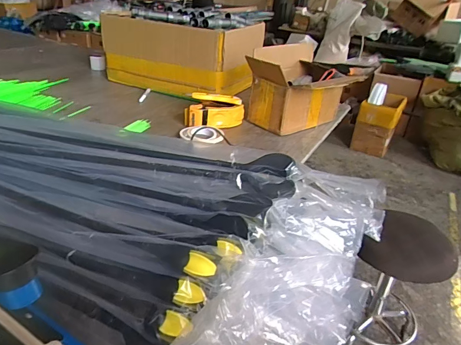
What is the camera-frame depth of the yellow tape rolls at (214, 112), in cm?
98.9
